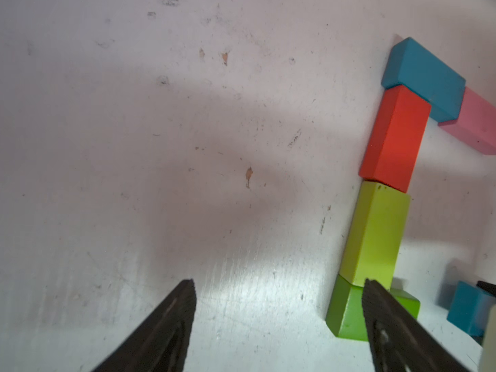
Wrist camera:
Query: What lateral offset do the fingertips have to make up to be aligned with the pink block located at (476, 127)?
Result: The side offset from the fingertips to the pink block located at (476, 127) works out to 0.147 m right.
Query: How deep is the red block located at (396, 139) relative to the fingertips, in the gripper's pointing direction?
Result: The remaining forward travel before the fingers are even with the red block located at (396, 139) is 0.073 m.
Query: How far is the lime block located at (375, 234) from where the fingertips are?
Result: The lime block located at (375, 234) is located 0.075 m from the end effector's fingertips.
Query: Please state the horizontal and vertical adjustment that aligns the gripper's axis with the red block located at (396, 139).
Result: Aiming the tool tip at the red block located at (396, 139) without moving forward requires 0.076 m right and 0.036 m up.
Query: For the hand to aim right at the pink block located at (476, 127), up or down according to its camera?
Result: Per the wrist feed, pointing the jaws at the pink block located at (476, 127) needs a move up.
Query: Would the pink block located at (476, 127) remain out ahead of the end effector after it moves 0.07 m forward? (yes/no)
Result: yes
